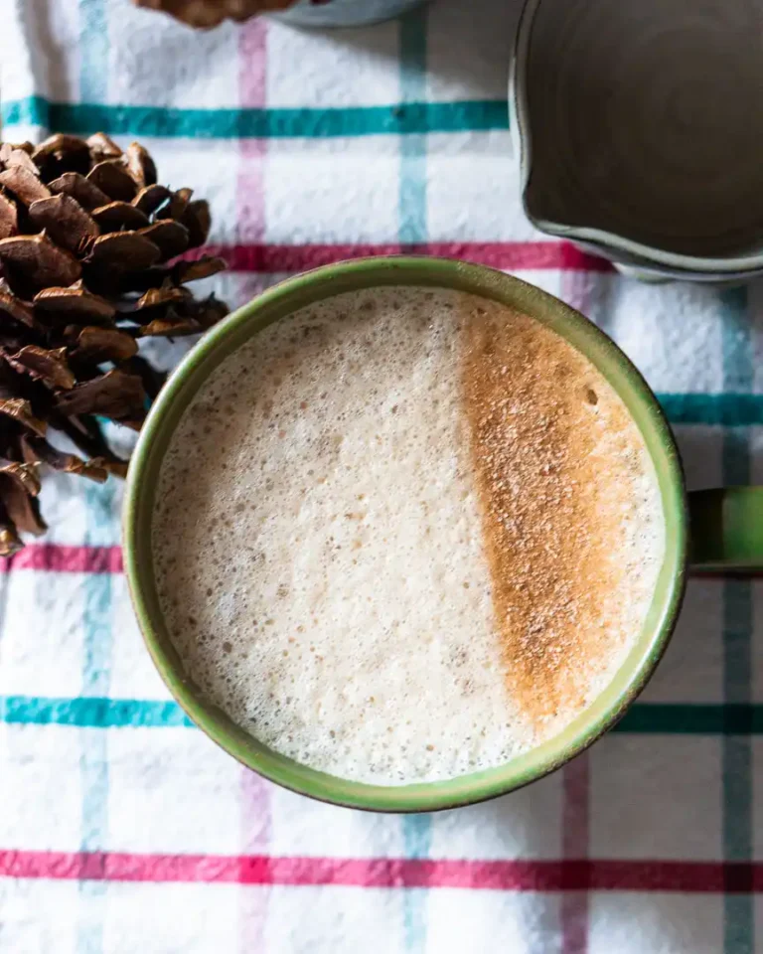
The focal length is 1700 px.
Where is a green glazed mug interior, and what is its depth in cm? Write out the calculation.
Position in the image: (413, 277)
Opposite edges: (211, 333), (604, 730)
Apparent size = √((604 − 211)² + (730 − 333)²) = 559 px
True size ≈ 9.0 cm
Depth = focal length × true size / apparent size = 1700 × 9.0 / 559 = 27.4 cm
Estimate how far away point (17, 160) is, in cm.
28.2
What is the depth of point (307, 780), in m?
0.27
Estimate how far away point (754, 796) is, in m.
0.32
